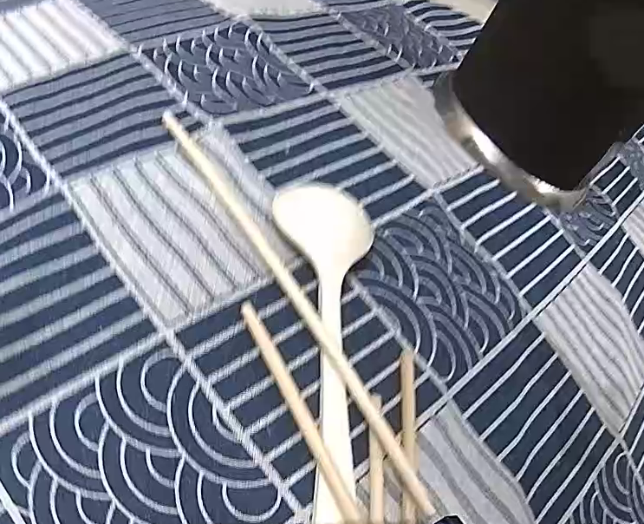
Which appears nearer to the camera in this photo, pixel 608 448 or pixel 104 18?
pixel 608 448

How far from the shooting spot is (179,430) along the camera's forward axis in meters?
0.156

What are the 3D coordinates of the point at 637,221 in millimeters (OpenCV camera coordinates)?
(231, -41, 340)

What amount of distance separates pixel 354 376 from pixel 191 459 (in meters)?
0.061

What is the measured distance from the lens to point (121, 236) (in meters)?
0.188

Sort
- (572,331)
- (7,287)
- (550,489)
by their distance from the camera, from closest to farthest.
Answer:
(7,287) < (550,489) < (572,331)

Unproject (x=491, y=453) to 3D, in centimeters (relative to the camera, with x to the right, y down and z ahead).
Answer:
(6.9, 7.0, 19.2)

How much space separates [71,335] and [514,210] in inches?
9.03

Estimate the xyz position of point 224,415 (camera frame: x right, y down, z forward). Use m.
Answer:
(-0.031, 0.049, 0.164)

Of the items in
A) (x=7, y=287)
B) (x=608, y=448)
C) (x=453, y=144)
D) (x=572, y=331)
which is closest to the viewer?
(x=7, y=287)

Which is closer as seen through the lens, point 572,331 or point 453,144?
point 572,331

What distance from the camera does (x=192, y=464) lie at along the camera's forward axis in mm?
152

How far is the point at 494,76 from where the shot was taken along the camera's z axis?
273 millimetres

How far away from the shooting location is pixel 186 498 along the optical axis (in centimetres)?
14.5

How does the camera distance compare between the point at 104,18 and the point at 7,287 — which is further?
the point at 104,18

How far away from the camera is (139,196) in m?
0.201

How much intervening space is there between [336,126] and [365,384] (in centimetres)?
13.5

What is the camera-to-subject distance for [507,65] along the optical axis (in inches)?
10.37

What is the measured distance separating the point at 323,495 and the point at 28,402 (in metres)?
0.099

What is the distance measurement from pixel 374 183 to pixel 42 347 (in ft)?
0.530

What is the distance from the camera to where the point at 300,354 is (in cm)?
18.6

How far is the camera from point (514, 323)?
23.3cm

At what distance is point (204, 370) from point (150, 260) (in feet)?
0.152
